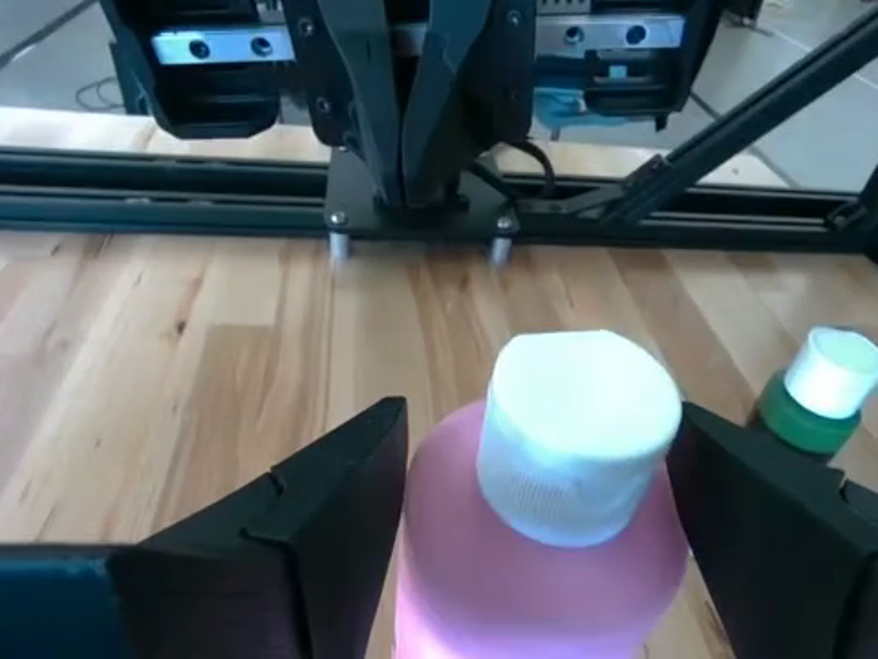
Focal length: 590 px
### Suppose the robot is aiming for the pink bottle at x=546, y=540 but is positioned above the tiny bottle at x=814, y=394 by mistake. To fix this, should it move left or right?
Left

### Splitting the picture with one vertical line so the pink bottle at x=546, y=540 and the tiny bottle at x=814, y=394 land on different sides, which side gets the pink bottle at x=546, y=540: left or right?
Left

### Sweeping your eyes across from the left edge, would the white cap at x=582, y=418 be seen after or before the midpoint?
After

### Which of the tiny bottle at x=814, y=394 or the white cap at x=582, y=418 could a straight wire from the camera reach only using the longer length?
The tiny bottle

### If depth keying removed only the more distant of the tiny bottle at x=814, y=394 and the pink bottle at x=546, y=540, would the pink bottle at x=546, y=540 stay in the picture?
Yes

